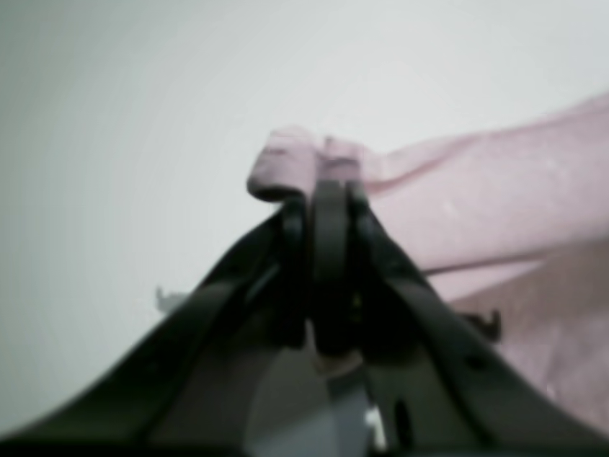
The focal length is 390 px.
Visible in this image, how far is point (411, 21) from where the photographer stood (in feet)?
0.72

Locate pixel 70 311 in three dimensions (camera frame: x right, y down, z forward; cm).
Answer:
(-15.5, 5.5, 26.5)

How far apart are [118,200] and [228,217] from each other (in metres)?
0.08

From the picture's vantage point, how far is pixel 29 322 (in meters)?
0.27

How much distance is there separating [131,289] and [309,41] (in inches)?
7.42

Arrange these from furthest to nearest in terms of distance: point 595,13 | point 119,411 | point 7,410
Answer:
point 7,410, point 595,13, point 119,411

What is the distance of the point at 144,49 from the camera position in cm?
26.2

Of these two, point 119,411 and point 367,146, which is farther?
point 367,146

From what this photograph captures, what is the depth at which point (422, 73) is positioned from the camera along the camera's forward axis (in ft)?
0.71

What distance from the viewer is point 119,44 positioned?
0.879 feet

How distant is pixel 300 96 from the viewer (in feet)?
0.77

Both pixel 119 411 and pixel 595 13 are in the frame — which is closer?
pixel 119 411

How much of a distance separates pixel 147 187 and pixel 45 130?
93mm

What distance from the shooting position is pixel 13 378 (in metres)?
0.28

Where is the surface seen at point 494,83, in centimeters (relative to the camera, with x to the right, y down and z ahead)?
(10.0, -7.6, 20.4)

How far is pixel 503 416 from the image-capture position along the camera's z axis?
5.0cm

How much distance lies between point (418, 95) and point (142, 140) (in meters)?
0.17

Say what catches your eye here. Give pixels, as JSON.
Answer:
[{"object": "T-shirt", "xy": [576, 184]}]
